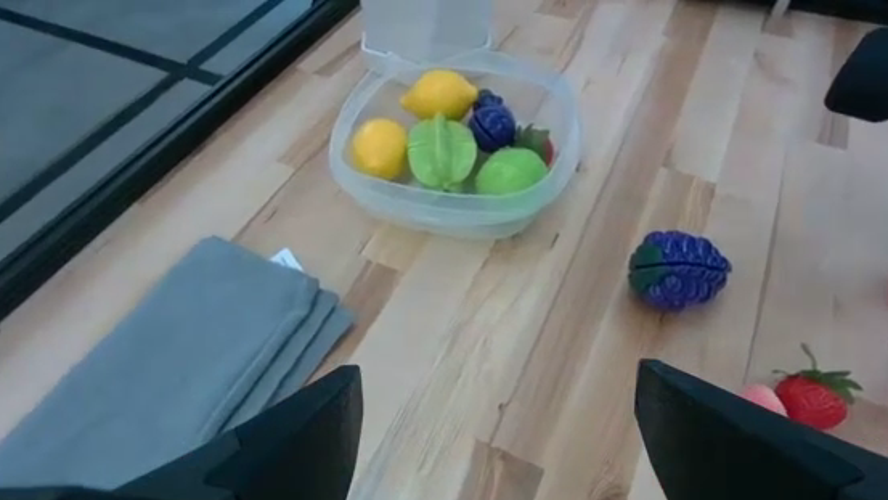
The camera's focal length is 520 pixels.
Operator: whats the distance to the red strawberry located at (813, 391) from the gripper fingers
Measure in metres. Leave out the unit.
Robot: 0.245
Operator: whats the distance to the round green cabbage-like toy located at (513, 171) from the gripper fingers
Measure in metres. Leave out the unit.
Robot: 0.257
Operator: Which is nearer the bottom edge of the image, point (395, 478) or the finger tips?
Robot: point (395, 478)
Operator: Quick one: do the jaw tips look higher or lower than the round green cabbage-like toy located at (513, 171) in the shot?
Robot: lower
